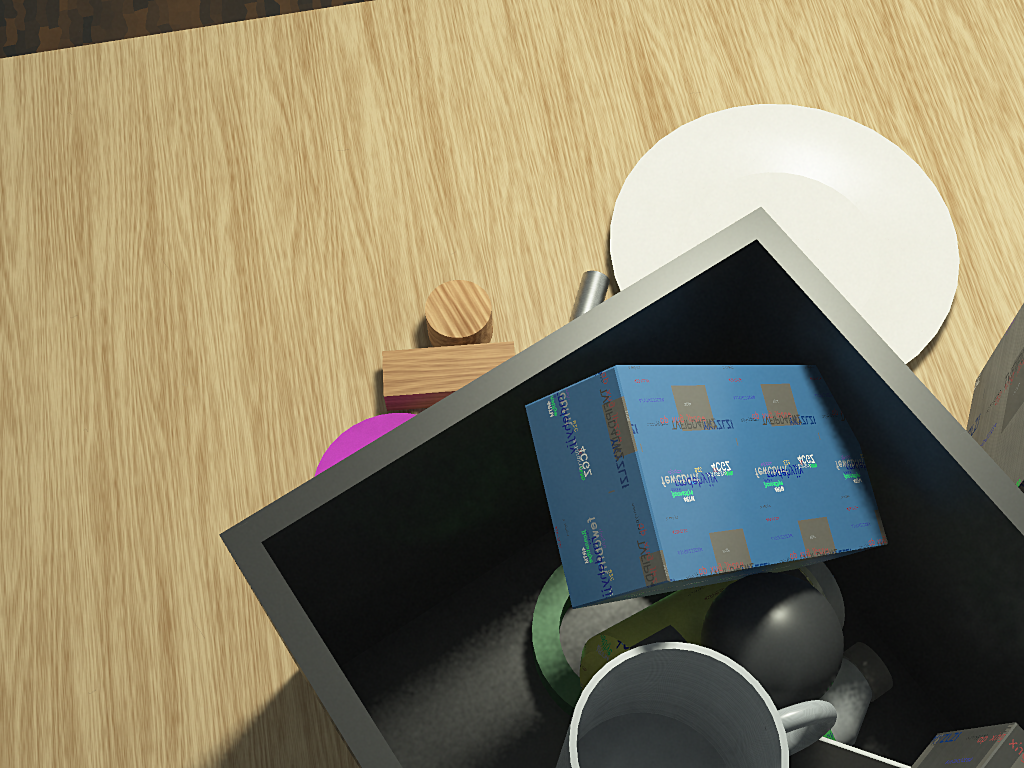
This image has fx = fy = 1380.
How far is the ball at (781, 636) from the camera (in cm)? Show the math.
True size ≈ 6.4 cm
Edge pixels: (725, 588), (833, 681)
Size in the image = √((833 − 725)² + (681 − 588)²) = 143 px
Distance from the camera = focal length × true size ÷ size in the image = 1380 × 6.4 ÷ 143 = 61.8 cm
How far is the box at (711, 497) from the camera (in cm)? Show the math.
True size ≈ 9.6 cm
Edge pixels: (681, 365), (731, 580)
Size in the image = √((731 − 681)² + (580 − 365)²) = 221 px
Distance from the camera = focal length × true size ÷ size in the image = 1380 × 9.6 ÷ 221 = 59.9 cm
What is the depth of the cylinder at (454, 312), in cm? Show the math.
True size ≈ 4.1 cm
Edge pixels: (425, 315), (491, 310)
Size in the image = √((491 − 425)² + (315 − 310)²) = 66 px
Distance from the camera = focal length × true size ÷ size in the image = 1380 × 4.1 ÷ 66 = 85.7 cm
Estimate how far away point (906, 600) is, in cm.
73.6
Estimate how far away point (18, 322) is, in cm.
90.6
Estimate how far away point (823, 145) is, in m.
0.942
